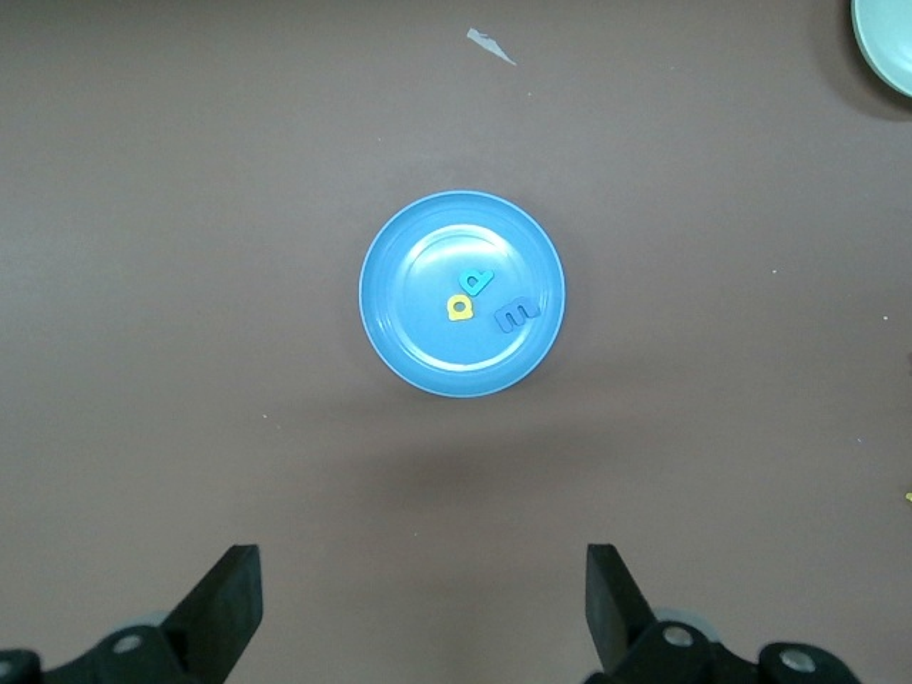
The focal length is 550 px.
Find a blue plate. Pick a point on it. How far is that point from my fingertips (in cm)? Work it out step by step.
Where the fingertips would meet: pixel (425, 556), depth ≈ 16.4 cm
Blue plate: pixel (443, 242), depth ≈ 53.9 cm
Forward = object depth - fingertip depth = 53.9 - 16.4 = 37.5 cm
Right of the fingertips ≈ -0.6 cm
Down from the fingertips ≈ -16.5 cm
Total distance = √(forward² + right² + down²) = √(37.5² + (-0.6)² + (-16.5)²) = 41.0 cm
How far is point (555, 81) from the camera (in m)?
0.523
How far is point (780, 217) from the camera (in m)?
0.537
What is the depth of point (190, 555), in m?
0.596
